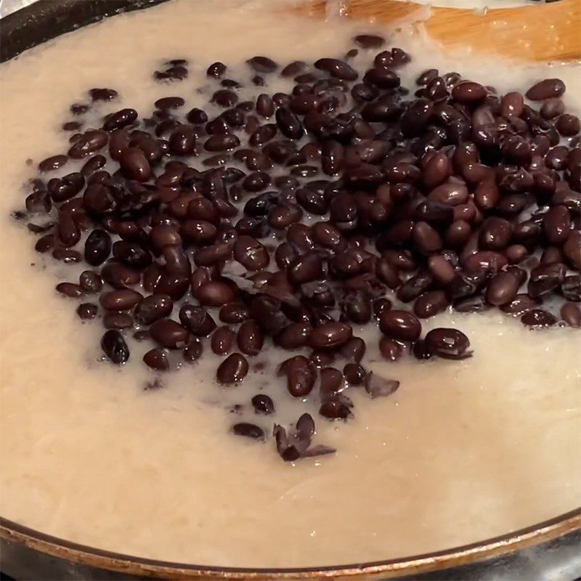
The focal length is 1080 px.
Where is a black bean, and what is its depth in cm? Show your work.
Pixel: (448, 343)
Opposite edges: (425, 338), (471, 351)
Size in pixels = √((471 - 425)² + (351 - 338)²) = 48 px
True size ≈ 1.4 cm
Distance = focal length × true size / size in pixels = 1080 × 1.4 / 48 = 31.5 cm
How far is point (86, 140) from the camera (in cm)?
38.4
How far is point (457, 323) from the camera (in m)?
0.330
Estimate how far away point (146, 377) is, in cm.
32.2
